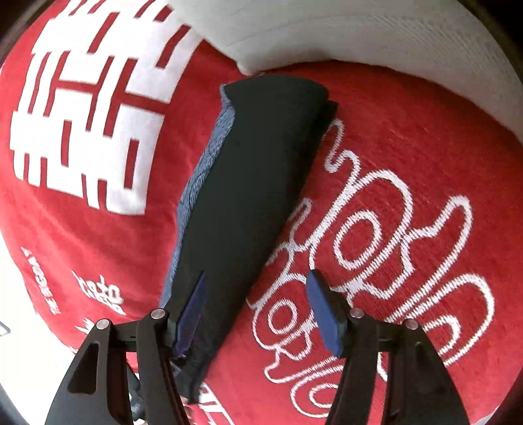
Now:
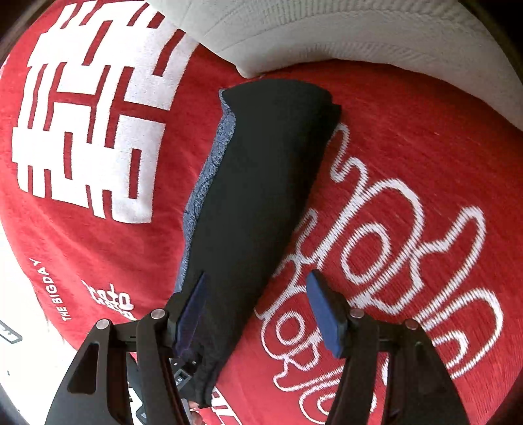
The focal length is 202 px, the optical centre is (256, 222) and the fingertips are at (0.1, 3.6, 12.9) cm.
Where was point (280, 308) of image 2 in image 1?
[272, 296]
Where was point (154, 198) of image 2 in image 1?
[148, 190]
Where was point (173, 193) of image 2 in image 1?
[168, 185]
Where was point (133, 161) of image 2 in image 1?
[130, 152]
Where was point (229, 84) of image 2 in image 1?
[229, 80]
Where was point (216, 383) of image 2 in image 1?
[205, 379]
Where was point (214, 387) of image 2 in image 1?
[203, 383]
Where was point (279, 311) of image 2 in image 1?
[272, 300]
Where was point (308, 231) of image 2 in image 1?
[302, 219]
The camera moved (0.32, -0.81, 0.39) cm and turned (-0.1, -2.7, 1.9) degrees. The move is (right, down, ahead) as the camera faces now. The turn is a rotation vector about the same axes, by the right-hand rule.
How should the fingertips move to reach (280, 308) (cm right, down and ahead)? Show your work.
In image 1: (272, 296)
Lens distortion: too large to triangulate
Estimated depth: about 13.1 cm
Right of the camera: about 1.6 cm
Down from the camera: about 5.9 cm
From the fingertips = (right, down, depth) - fingertips = (1.6, 5.9, 13.1) - (0.1, 3.6, 12.9) = (1.5, 2.3, 0.2) cm
Is that point where the fingertips would close? no
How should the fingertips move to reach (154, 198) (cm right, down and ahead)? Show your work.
In image 1: (148, 190)
Lens distortion: too large to triangulate
Estimated depth: about 26.9 cm
Right of the camera: about -15.2 cm
Down from the camera: about -3.6 cm
From the fingertips = (right, down, depth) - fingertips = (-15.2, -3.6, 26.9) - (0.1, 3.6, 12.9) = (-15.3, -7.2, 14.0) cm
Is that point where the fingertips would close? no
